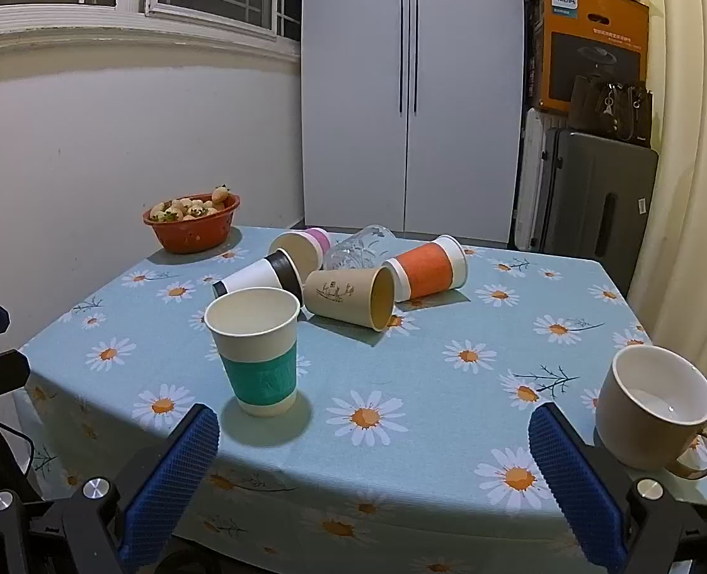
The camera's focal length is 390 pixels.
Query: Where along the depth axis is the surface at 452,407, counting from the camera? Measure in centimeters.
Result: approximately 31.2 cm
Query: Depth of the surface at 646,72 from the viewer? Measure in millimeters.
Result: approximately 960 mm
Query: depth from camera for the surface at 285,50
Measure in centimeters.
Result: approximately 148.4 cm
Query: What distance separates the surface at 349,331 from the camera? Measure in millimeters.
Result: approximately 423 mm
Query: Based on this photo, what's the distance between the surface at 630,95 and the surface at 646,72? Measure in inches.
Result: approximately 9.7 in
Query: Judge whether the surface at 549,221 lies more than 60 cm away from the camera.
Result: yes
